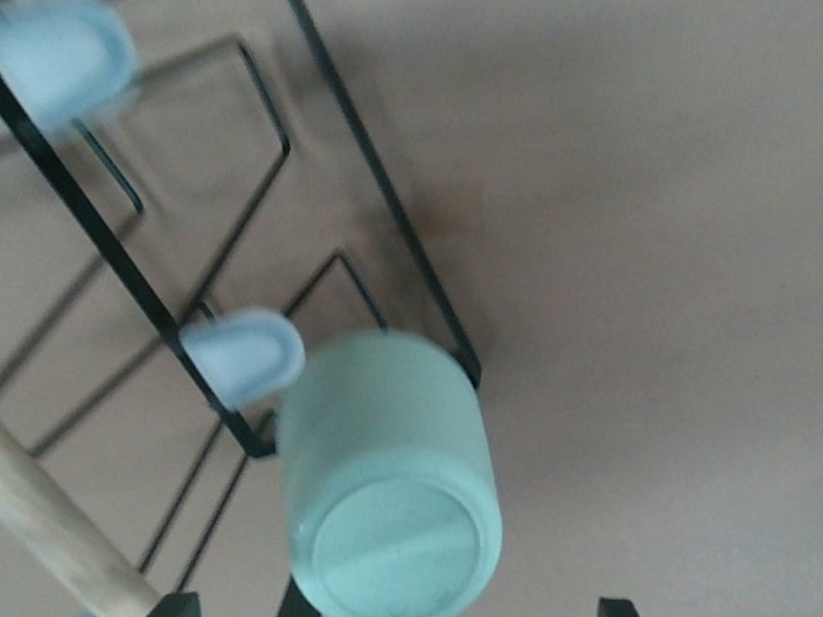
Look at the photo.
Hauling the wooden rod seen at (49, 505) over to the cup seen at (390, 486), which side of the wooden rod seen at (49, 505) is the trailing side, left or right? left
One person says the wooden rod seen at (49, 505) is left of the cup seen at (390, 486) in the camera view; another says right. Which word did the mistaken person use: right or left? right
